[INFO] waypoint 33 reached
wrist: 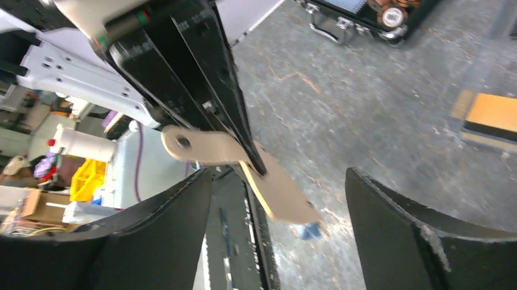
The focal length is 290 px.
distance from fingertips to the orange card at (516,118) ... 29.2 cm.
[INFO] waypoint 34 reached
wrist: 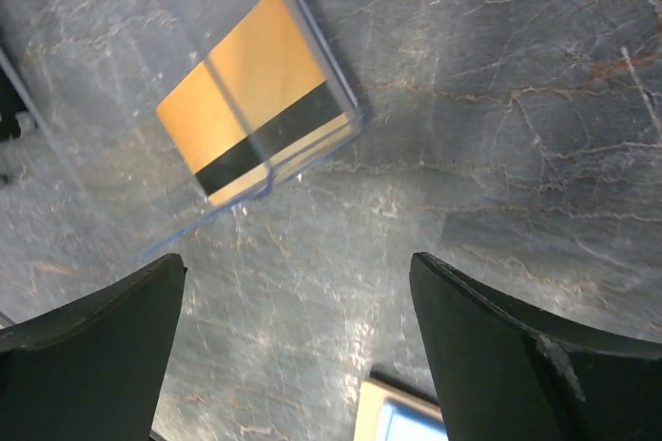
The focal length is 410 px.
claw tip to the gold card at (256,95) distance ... 6.7 cm.
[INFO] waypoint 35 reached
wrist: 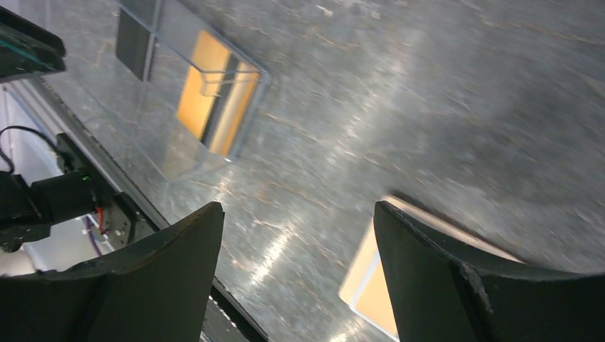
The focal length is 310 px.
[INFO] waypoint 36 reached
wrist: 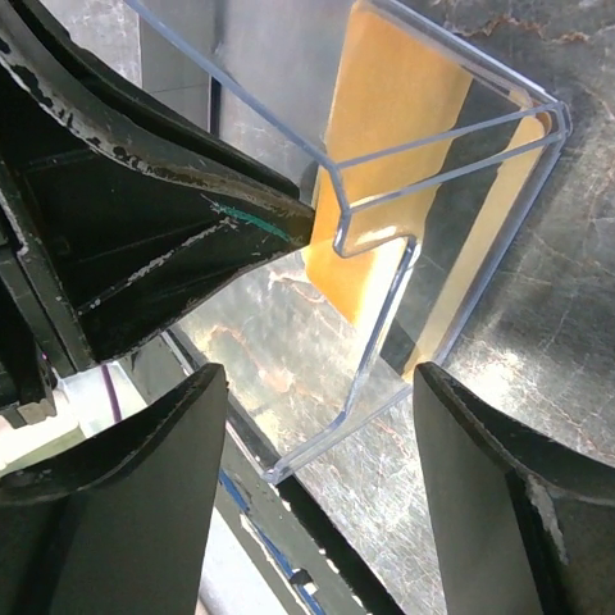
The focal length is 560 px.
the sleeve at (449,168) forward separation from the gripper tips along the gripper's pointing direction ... 3.1 cm.
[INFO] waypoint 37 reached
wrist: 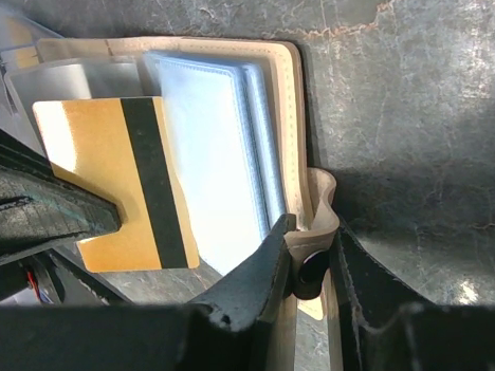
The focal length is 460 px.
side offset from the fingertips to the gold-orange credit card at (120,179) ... Left by 8.1 cm.
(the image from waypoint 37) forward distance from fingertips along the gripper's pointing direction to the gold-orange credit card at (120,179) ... 3.6 cm.
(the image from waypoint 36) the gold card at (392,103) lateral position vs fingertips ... Right by 1.9 cm.
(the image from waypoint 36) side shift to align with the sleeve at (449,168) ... Right by 3.2 cm.
